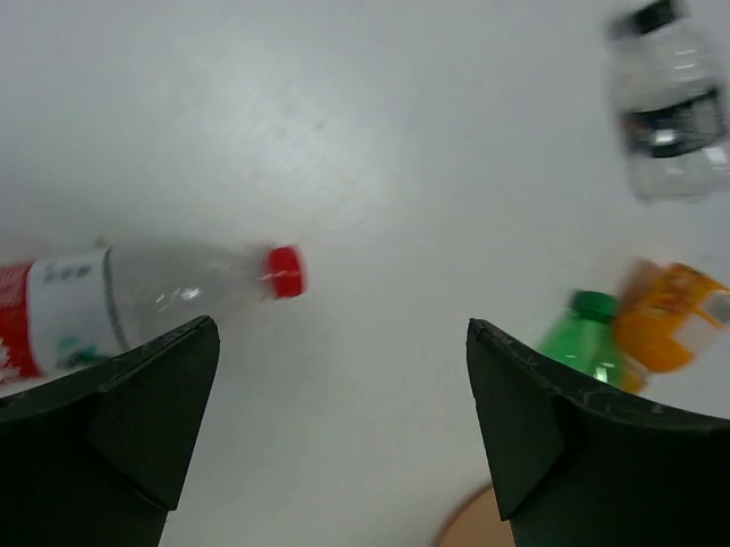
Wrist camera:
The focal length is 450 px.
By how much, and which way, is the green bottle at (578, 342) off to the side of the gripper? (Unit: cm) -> right 19.6
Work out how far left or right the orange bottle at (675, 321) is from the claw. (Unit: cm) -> right 27.1
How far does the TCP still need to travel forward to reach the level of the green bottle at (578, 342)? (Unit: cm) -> 11.9
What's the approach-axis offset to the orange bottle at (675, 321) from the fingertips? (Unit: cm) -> 12.6
